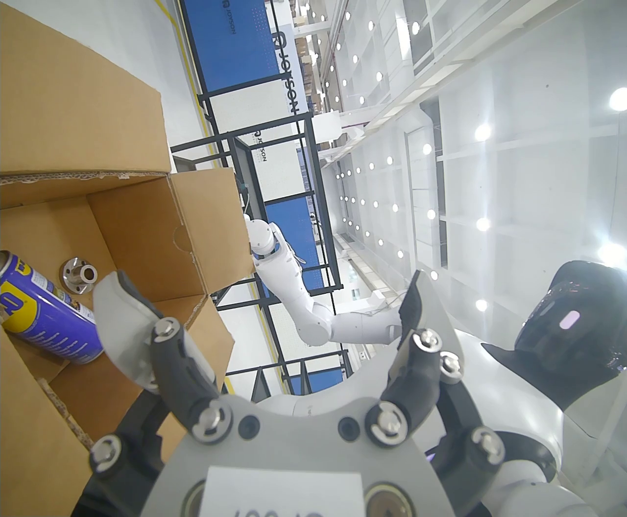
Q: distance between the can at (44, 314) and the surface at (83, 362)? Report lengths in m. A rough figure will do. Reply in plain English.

Somewhere around 0.1 metres.

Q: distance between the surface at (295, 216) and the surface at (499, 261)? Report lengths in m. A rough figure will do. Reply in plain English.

Somewhere around 4.3 metres.

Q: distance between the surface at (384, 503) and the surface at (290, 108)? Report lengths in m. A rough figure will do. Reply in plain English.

Somewhere around 3.4 metres.

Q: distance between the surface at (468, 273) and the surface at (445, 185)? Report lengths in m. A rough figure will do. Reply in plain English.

Somewhere around 2.1 metres.

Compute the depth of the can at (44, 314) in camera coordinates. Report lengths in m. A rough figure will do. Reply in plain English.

0.2 metres or so.

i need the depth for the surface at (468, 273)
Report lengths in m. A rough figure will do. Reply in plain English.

It's 5.2 metres away.

